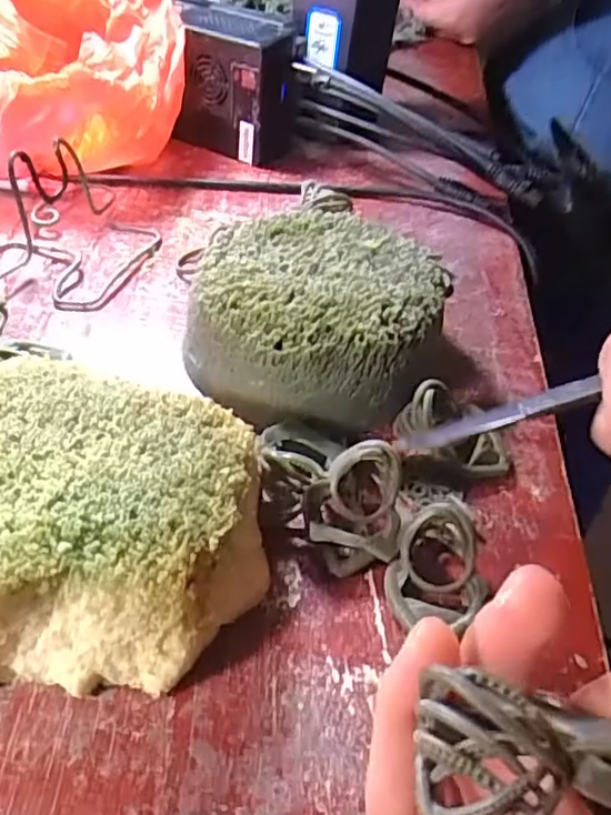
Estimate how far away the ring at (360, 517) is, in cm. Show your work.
Endpoints: (353, 445), (353, 574)
Physical size ~ 4.3 cm
Size in the image = 574 - 445 = 129 px
Focal length ~ 670 px
Distance = focal length * physical size / size in the image = 670 * 4.3 / 129 = 22.3 cm
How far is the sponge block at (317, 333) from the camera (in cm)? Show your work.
Endpoints: (185, 320), (443, 320)
Physical size ~ 11.2 cm
Size in the image = 443 - 185 = 258 px
Distance = focal length * physical size / size in the image = 670 * 11.2 / 258 = 29.1 cm
